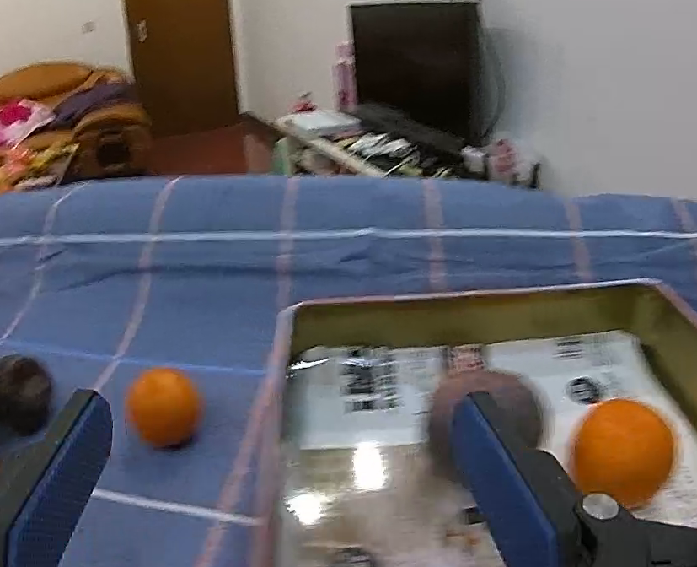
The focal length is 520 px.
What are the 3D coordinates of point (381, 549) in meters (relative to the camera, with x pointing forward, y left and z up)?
(0.172, -0.015, -0.097)

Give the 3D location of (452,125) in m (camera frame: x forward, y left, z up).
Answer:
(1.571, -0.338, 0.493)

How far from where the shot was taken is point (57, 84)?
3120mm

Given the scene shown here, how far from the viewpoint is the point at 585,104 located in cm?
122.6

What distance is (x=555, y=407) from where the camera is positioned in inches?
9.22

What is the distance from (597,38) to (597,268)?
1147mm

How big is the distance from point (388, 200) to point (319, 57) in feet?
8.806

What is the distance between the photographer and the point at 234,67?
159.59 inches

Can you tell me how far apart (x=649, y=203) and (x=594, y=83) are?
1086mm

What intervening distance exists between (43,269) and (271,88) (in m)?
3.527

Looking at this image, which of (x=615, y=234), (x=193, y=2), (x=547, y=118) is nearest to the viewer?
(x=615, y=234)

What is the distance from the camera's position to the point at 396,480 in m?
0.202

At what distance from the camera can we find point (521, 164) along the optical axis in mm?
1384

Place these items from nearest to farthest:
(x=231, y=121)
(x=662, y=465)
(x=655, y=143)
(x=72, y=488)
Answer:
1. (x=72, y=488)
2. (x=662, y=465)
3. (x=655, y=143)
4. (x=231, y=121)

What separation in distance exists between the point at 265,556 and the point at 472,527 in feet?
0.292

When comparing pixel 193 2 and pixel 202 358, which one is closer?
pixel 202 358

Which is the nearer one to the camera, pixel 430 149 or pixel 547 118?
pixel 547 118

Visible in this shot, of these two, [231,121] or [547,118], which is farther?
[231,121]

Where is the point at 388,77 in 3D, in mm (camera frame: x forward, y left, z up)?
(1808, -164, 755)

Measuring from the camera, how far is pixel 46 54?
10.759ft

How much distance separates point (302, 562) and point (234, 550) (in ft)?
0.087

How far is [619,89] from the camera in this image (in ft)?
3.641

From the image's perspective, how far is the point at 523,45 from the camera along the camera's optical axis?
136.4cm
